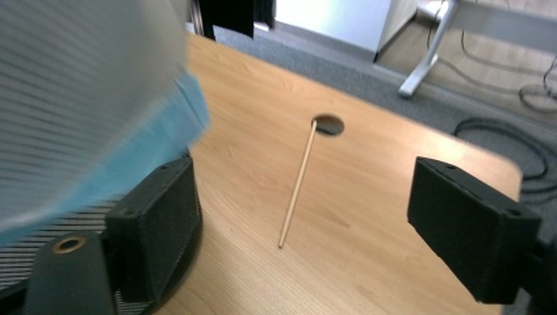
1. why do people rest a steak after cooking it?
resting lets the juices settle so less runs out when you cut it.
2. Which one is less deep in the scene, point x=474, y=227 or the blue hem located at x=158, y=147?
point x=474, y=227
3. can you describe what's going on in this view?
a thin wooden stick lies on a light wood tabletop, with one end by a dark round hole. two black gripper fingers show at the sides, and something pale with a light blue edge fills the upper left. behind the table there's a grey floor with some dark cables on it.
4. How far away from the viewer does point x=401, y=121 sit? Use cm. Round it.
44
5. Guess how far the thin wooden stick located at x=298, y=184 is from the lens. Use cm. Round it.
35
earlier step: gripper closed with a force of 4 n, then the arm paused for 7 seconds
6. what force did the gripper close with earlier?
4 n
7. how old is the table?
can't tell the table's age from a photo.
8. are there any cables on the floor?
yes, a few dark ones
